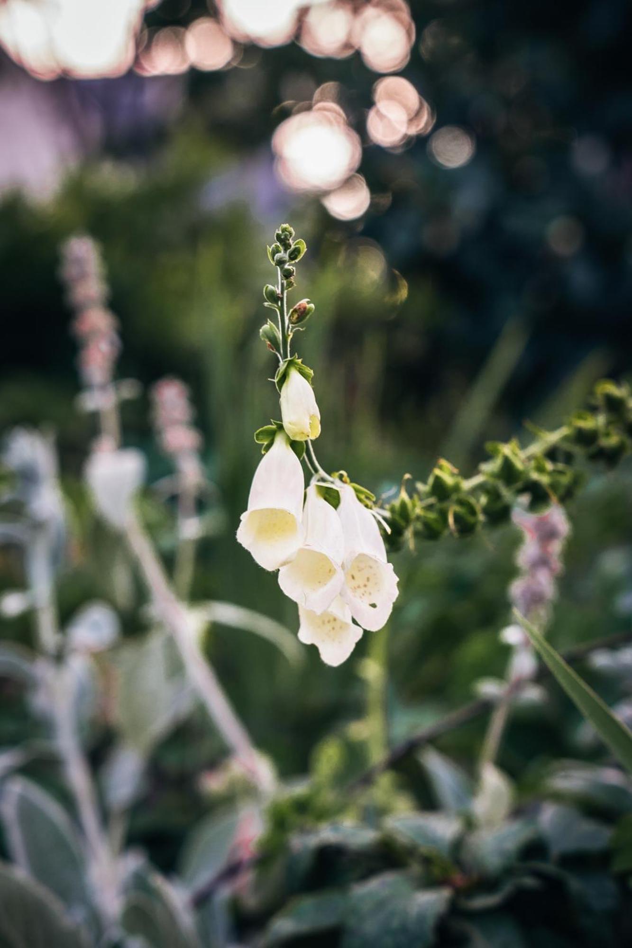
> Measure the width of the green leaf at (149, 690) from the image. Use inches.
1.4 inches
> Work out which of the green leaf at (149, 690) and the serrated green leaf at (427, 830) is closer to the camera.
the serrated green leaf
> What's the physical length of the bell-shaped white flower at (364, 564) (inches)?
1.7 inches
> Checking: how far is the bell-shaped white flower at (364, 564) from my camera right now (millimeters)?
383 millimeters
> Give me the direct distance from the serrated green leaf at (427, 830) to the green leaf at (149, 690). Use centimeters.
19.0 centimeters
